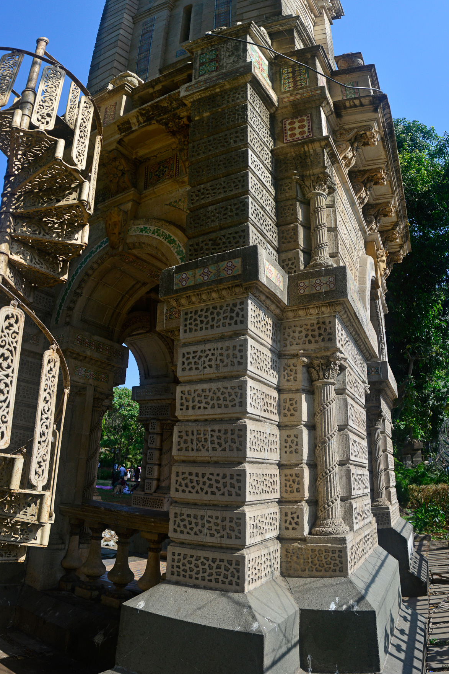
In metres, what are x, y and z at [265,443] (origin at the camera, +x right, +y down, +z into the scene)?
(0.41, 1.05, 4.55)

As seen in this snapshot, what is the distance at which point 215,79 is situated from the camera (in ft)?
18.8

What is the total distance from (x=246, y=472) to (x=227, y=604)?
3.48ft

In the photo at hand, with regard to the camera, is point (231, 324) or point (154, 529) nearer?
point (231, 324)

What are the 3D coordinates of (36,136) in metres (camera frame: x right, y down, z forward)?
(-2.02, -2.15, 4.97)

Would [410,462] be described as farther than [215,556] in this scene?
Yes

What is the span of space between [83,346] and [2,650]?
14.3 ft

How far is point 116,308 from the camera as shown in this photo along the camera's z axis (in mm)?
8765

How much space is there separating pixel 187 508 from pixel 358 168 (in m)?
6.32

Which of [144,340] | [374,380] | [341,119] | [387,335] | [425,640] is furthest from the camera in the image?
[387,335]

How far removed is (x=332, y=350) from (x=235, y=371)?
3.88 ft

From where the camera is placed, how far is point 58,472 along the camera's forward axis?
24.1 ft

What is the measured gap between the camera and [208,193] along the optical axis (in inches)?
214

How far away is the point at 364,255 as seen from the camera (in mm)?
8646

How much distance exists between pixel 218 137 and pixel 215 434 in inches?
140

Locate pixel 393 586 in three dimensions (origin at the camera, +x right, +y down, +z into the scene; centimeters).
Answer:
(198, 293, 541)

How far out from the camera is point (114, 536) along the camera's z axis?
12.7 m

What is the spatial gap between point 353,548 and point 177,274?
3.42 metres

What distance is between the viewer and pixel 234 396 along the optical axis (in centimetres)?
431

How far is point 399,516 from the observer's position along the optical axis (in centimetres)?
1038

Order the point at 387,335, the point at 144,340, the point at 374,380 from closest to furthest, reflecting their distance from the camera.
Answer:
the point at 374,380 → the point at 144,340 → the point at 387,335

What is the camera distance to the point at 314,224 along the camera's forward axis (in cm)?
568

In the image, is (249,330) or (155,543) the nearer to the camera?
(249,330)
